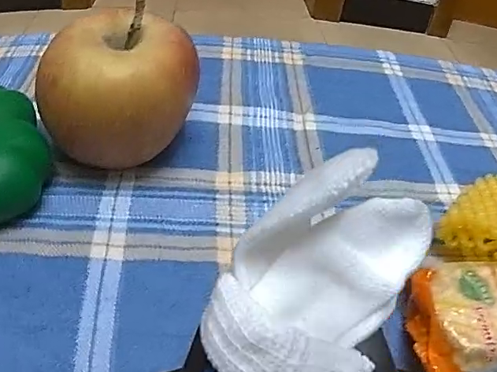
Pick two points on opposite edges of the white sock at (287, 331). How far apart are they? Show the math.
Actual span ~ 3.6 cm
Edge pixels: (211, 298), (371, 369)
Span in pixels = sqrt((371 - 211)**2 + (369 - 298)**2) = 175 px
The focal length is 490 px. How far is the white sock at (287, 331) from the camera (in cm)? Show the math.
Distance = focal length * actual span / span in pixels = 490 * 3.6 / 175 = 10.1 cm
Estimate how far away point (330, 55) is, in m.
0.301
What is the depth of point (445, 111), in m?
0.281
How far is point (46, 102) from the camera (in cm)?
16.4
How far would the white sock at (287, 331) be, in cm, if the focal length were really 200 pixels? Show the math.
Distance = focal length * actual span / span in pixels = 200 * 3.6 / 175 = 4.1 cm
